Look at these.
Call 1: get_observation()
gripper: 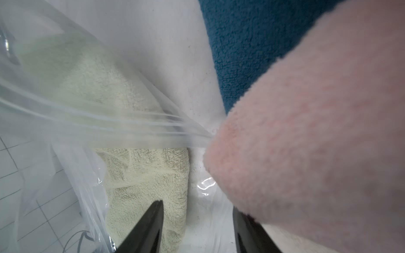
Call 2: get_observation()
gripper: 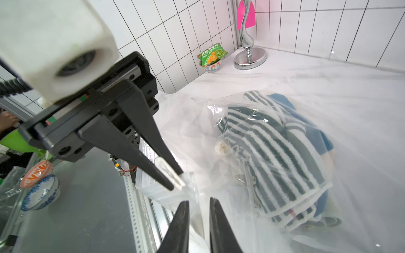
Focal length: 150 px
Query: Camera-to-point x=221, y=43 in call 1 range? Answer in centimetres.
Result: Around 10.3 cm.
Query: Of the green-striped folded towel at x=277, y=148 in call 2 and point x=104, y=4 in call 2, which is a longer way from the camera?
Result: Point x=104, y=4 in call 2.
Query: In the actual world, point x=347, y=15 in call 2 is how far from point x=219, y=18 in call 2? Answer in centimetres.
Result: Around 51.7 cm.
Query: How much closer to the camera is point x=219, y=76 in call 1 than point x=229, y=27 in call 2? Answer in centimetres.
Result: 71.1 cm.
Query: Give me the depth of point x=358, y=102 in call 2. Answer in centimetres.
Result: Around 40.4 cm.
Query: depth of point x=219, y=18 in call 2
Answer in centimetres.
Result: Around 76.5 cm.
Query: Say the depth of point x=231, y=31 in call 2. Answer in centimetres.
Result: Around 84.0 cm.
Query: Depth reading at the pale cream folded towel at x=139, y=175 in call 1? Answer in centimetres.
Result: Around 19.1 cm.
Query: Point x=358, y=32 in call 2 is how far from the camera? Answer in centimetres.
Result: Around 46.2 cm.
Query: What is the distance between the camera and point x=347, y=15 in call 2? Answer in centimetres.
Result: Around 46.1 cm.
